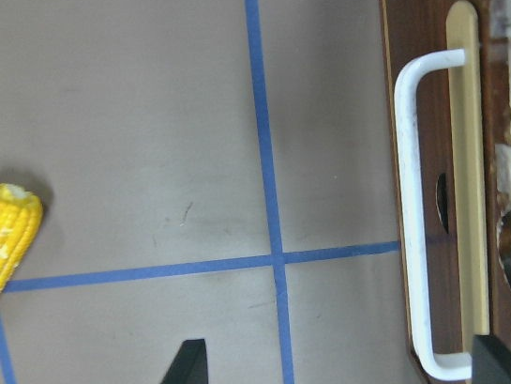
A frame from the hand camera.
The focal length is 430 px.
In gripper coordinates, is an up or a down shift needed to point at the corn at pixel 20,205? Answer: Up
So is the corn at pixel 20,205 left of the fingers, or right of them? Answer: Left
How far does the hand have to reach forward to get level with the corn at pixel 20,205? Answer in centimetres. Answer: 16.1 cm
